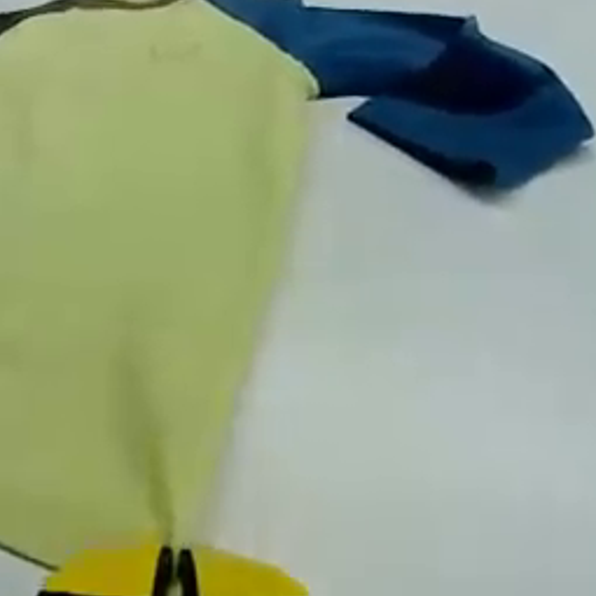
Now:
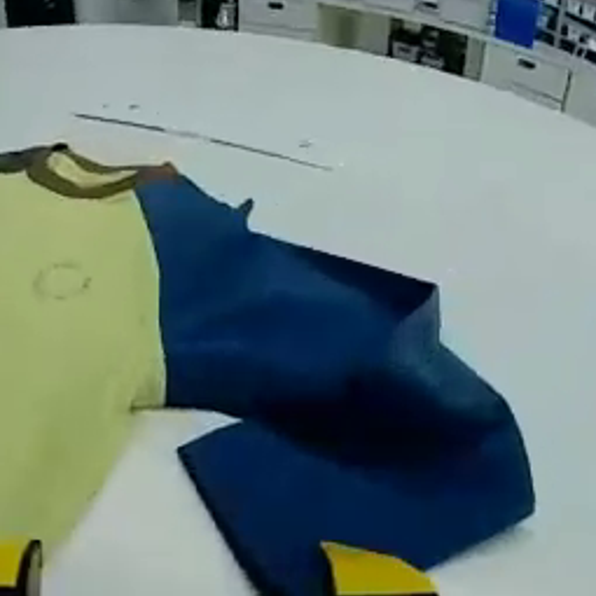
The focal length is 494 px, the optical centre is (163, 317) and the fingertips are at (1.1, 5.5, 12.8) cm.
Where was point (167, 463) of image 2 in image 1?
[343, 125]
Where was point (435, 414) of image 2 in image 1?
[508, 73]
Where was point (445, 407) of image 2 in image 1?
[512, 69]
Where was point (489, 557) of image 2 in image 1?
[569, 171]
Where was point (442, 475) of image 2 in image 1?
[521, 111]
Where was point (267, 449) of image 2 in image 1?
[404, 107]
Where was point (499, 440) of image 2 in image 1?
[550, 90]
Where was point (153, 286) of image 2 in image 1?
[258, 37]
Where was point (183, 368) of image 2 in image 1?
[321, 71]
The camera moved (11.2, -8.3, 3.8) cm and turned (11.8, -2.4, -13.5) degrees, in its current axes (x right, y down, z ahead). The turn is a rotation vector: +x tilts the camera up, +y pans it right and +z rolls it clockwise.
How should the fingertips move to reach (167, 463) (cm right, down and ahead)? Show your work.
Same point in image 1: (343, 125)
Lens distortion: too large to triangulate
Depth by eye ≈ 19.1 cm
Right of the camera ≈ 0.1 cm
Down from the camera ≈ 5.8 cm
From the fingertips = (right, down, depth) - fingertips = (0.1, 5.8, 19.1) - (1.1, 5.5, 12.8) = (-1.0, 0.3, 6.3) cm
Between the fingers? no
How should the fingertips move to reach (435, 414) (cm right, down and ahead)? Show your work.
Same point in image 1: (508, 73)
Lens distortion: too large to triangulate
Depth by eye ≈ 17.4 cm
Right of the camera ≈ 10.9 cm
Down from the camera ≈ 3.9 cm
From the fingertips = (right, down, depth) - fingertips = (10.9, 3.9, 17.4) - (1.1, 5.5, 12.8) = (9.8, -1.6, 4.6) cm
Between the fingers? no
